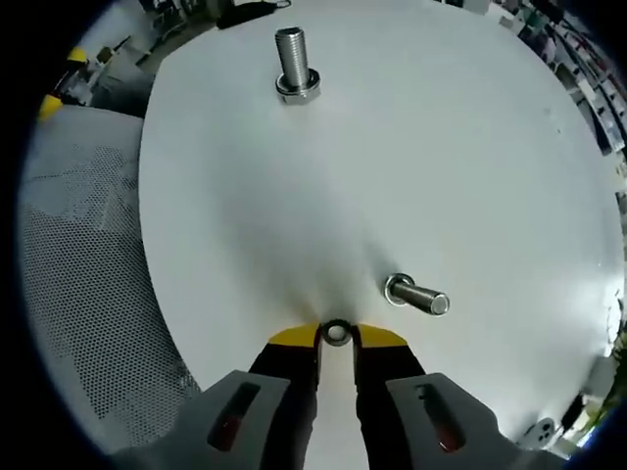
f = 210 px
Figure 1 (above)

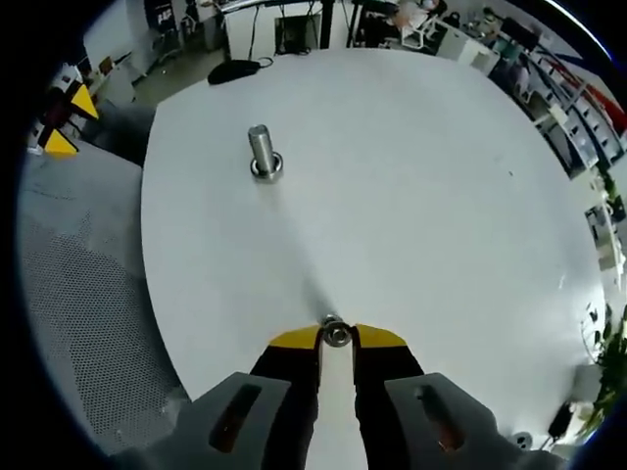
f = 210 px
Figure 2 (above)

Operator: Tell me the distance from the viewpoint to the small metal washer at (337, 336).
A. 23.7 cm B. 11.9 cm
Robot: B
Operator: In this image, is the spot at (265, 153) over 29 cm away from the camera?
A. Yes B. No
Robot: B
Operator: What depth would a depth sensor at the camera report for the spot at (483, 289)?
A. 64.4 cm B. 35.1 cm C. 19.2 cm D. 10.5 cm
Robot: C
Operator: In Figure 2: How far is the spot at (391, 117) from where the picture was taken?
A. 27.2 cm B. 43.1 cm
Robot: A
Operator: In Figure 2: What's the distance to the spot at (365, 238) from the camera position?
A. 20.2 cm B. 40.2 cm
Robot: A
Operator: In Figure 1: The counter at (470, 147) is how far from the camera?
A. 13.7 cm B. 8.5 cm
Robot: A
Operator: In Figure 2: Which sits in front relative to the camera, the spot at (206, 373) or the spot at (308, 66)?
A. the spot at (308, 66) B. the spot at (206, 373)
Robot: B
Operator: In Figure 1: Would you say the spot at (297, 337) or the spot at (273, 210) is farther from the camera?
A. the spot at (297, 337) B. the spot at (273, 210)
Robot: B
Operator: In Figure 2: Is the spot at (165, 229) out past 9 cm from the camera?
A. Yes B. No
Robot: A
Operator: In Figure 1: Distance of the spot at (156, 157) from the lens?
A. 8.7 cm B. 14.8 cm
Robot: B
